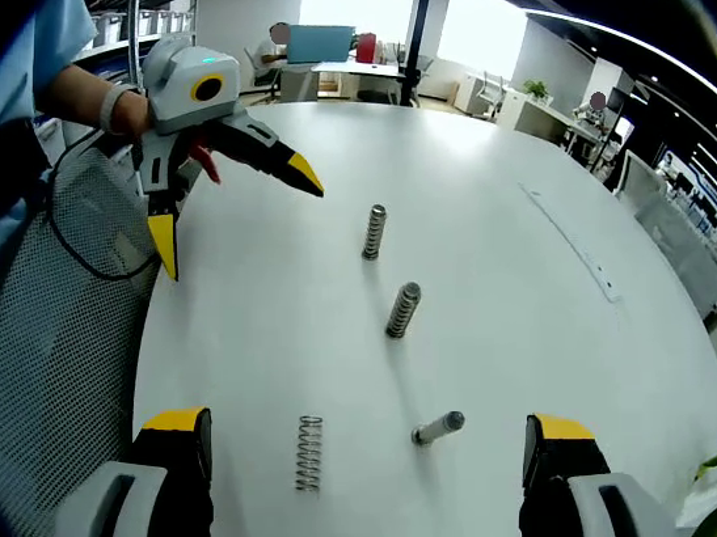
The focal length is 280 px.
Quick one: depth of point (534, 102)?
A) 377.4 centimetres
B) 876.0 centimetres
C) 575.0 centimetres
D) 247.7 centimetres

D) 247.7 centimetres

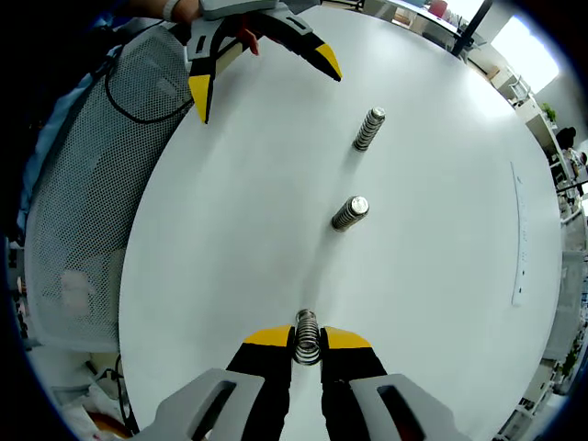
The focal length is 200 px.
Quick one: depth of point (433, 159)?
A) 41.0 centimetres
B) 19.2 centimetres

B) 19.2 centimetres

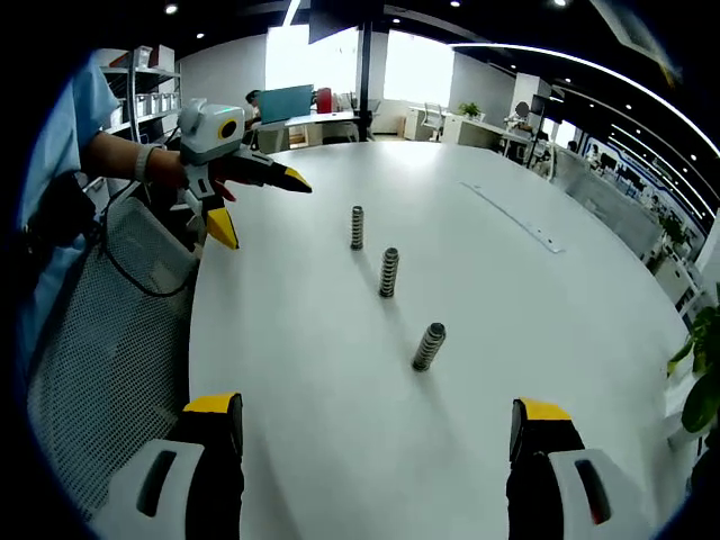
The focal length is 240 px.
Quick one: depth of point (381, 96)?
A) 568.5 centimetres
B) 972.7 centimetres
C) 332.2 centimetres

C) 332.2 centimetres

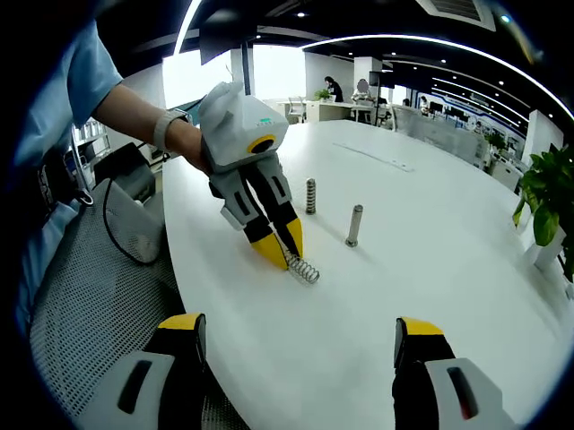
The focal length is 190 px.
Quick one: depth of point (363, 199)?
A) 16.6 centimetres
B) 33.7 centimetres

B) 33.7 centimetres

